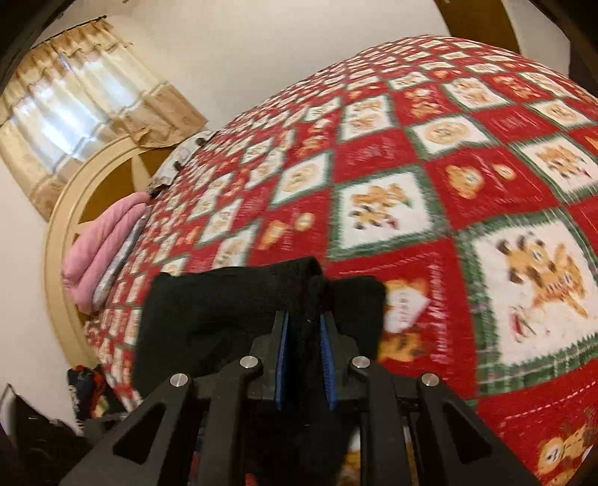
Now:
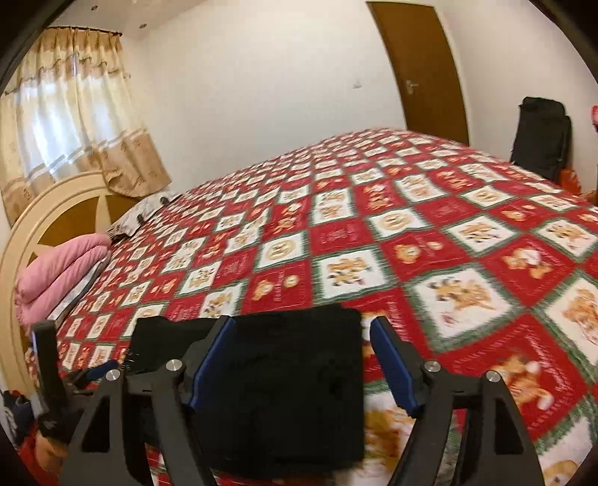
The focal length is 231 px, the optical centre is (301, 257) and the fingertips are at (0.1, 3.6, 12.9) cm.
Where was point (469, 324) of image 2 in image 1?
[547, 342]
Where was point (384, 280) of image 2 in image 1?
[427, 223]
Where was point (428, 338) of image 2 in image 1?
[481, 358]
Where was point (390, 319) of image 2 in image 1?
[428, 299]
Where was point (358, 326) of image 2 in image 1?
[383, 304]
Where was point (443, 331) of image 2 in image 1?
[506, 348]
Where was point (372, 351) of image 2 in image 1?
[392, 352]
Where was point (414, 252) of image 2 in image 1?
[475, 180]
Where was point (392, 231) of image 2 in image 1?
[443, 145]
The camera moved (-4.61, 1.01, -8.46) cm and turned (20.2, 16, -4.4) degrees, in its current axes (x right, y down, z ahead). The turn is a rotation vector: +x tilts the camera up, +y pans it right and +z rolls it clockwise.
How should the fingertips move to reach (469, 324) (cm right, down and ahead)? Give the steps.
Same point in image 1: (547, 342)
Lens distortion: too large to triangulate
Depth ≈ 14.4 cm
Right of the camera ≈ 13.5 cm
Down from the camera ≈ 5.4 cm
From the fingertips = (right, down, depth) - fingertips = (13.5, 5.4, 14.4) - (0.1, 3.6, 12.9) = (13.4, 1.8, 1.5) cm
Would the fingertips close on that exact spot? no
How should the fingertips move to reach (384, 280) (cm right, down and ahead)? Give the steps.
Same point in image 1: (427, 223)
Lens distortion: too large to triangulate
Depth ≈ 24.0 cm
Right of the camera ≈ 9.0 cm
Down from the camera ≈ 2.5 cm
From the fingertips = (right, down, depth) - fingertips = (9.0, 2.5, 24.0) - (0.1, 3.6, 12.9) = (8.9, -1.1, 11.1) cm
Would the fingertips close on that exact spot? no
